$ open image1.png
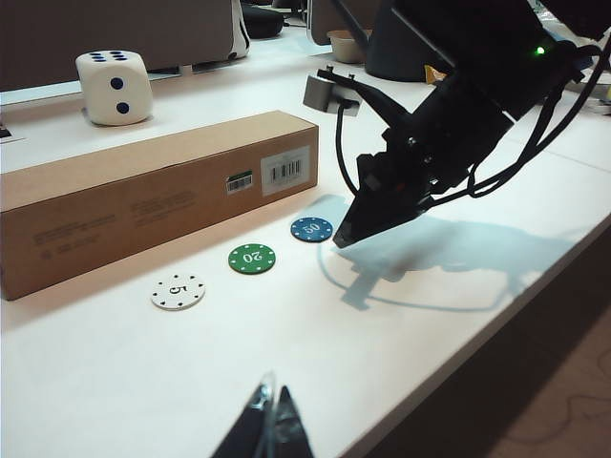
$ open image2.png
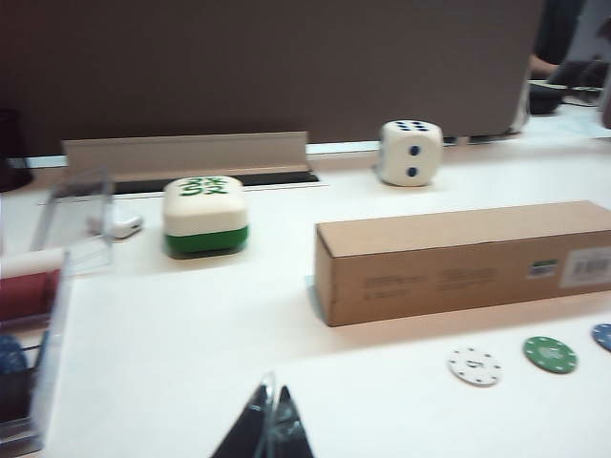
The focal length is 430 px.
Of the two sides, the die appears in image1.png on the left.
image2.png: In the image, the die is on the right.
